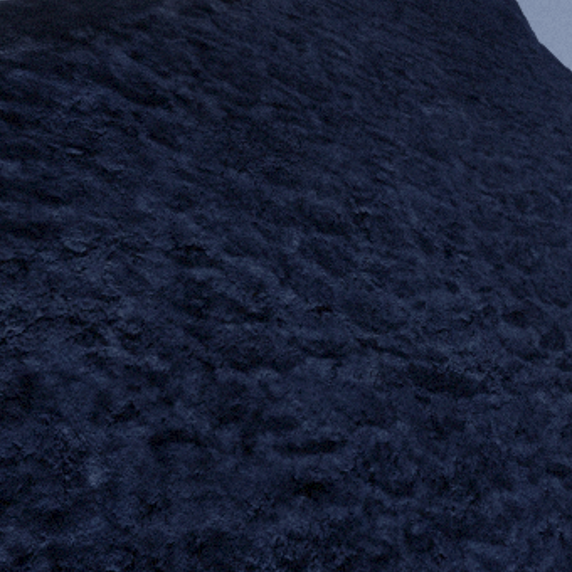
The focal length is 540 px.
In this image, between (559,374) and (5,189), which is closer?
(5,189)

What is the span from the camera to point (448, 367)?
256 centimetres

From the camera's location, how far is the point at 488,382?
8.68 feet

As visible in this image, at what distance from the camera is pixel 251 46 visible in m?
2.99

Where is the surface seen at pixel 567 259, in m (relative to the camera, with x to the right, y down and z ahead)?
(1.86, -0.16, 3.44)

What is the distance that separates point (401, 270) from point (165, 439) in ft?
4.85

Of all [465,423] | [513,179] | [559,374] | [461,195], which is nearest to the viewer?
[465,423]

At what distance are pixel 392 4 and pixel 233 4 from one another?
56.3 inches

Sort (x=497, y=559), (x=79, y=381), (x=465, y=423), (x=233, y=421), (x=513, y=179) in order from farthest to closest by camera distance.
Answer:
(x=513, y=179) → (x=465, y=423) → (x=497, y=559) → (x=233, y=421) → (x=79, y=381)

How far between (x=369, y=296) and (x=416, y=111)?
1540 mm

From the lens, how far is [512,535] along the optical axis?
227 centimetres

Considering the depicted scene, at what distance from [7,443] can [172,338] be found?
62 cm

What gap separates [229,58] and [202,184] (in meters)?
0.85

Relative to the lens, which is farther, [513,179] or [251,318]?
[513,179]

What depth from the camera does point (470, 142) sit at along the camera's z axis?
3574mm

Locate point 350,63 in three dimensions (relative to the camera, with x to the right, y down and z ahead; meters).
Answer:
(0.41, -1.34, 3.36)

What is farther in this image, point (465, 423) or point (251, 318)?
point (465, 423)

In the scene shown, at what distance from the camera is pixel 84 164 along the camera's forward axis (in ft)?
7.15

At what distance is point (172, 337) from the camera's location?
2.00m

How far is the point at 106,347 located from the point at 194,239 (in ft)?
1.94

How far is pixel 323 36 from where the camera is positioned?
11.0 feet

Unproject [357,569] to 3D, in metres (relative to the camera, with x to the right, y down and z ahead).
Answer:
(0.26, 1.04, 1.89)

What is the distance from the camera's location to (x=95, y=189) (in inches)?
84.6
